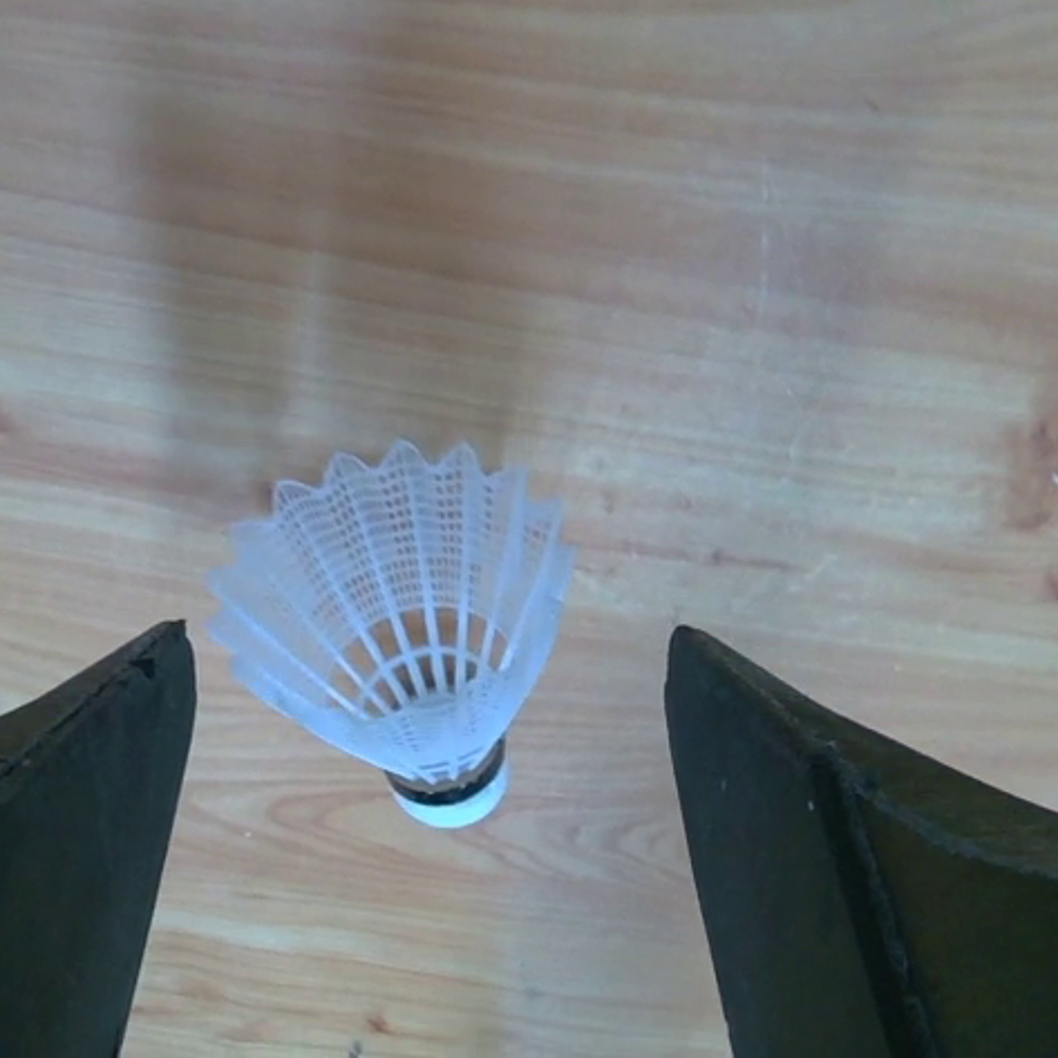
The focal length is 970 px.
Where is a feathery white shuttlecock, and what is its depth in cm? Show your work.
Position in the image: (390, 587)
Endpoints: (274, 495), (529, 691)
Span in the image = sqrt((529 - 274)^2 + (691 - 495)^2) = 322 px
Physical span: about 6.2 cm
Depth = focal length * physical span / span in the image = 970 * 6.2 / 322 = 18.7 cm
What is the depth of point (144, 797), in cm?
12.1
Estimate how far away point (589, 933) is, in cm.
25.7
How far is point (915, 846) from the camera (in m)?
0.072
